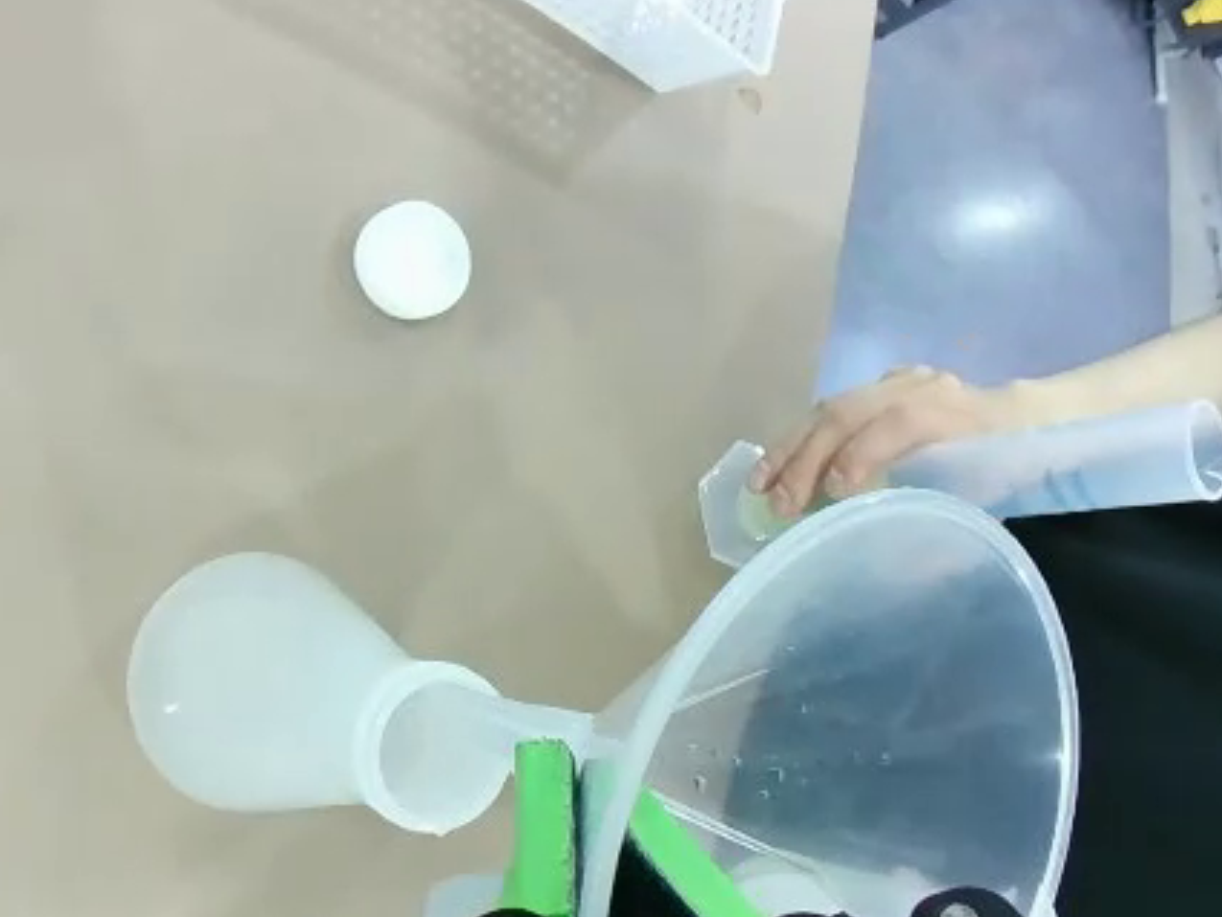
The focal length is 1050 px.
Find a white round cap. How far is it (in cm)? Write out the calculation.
Location: (412, 257)
Edges: (371, 220), (454, 303)
Span in pixels = √((454 - 371)² + (303 - 220)²) = 117 px
Physical span ≈ 5.4 cm
Distance = focal length · physical span / span in pixels = 1050 · 5.4 / 117 = 48.5 cm
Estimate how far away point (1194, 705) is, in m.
0.427
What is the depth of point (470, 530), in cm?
48.2
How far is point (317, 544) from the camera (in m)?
0.438
